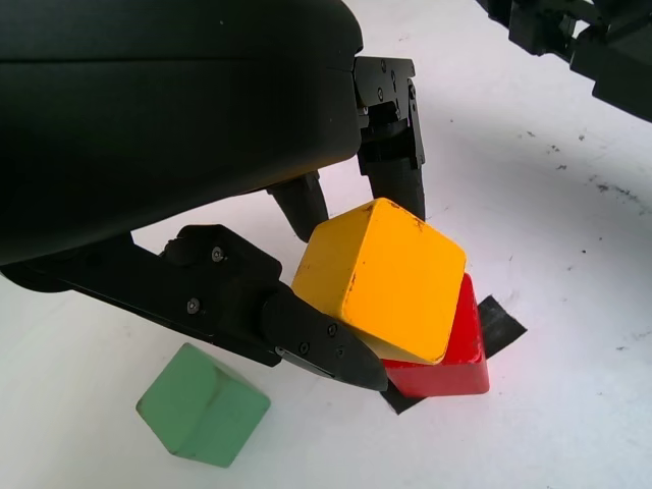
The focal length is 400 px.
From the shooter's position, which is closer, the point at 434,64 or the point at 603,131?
the point at 603,131

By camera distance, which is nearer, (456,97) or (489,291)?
(489,291)

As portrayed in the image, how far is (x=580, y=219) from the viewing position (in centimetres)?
24.9

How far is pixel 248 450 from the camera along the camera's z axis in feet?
0.816

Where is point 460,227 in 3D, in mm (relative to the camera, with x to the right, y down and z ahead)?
(94, -9, 277)

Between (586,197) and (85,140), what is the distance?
287mm

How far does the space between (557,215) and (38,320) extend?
48.0cm

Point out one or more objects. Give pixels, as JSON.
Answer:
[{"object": "yellow block", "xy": [379, 280]}]

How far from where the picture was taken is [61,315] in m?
0.395

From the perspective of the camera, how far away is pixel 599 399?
198mm

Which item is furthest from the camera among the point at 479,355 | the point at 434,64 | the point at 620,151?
the point at 434,64

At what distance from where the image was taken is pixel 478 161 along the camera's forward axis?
302 mm

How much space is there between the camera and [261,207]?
0.360 m

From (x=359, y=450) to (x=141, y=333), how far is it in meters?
0.211

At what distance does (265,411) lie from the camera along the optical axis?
25.7cm

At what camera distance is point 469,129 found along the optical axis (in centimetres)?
32.1

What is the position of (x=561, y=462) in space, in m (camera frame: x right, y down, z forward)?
(0.114, 0.106, 0.190)

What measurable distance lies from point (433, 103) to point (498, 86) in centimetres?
5.4
